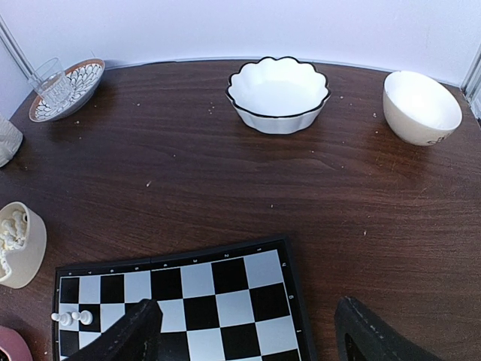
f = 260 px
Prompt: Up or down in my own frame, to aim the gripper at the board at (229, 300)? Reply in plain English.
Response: You'd move down.

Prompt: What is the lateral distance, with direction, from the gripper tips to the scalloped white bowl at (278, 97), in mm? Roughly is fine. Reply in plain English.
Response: Approximately 48 mm to the right.

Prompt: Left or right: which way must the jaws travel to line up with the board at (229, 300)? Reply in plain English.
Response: That's left.

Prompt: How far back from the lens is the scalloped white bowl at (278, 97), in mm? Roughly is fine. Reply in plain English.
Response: It's about 364 mm away.

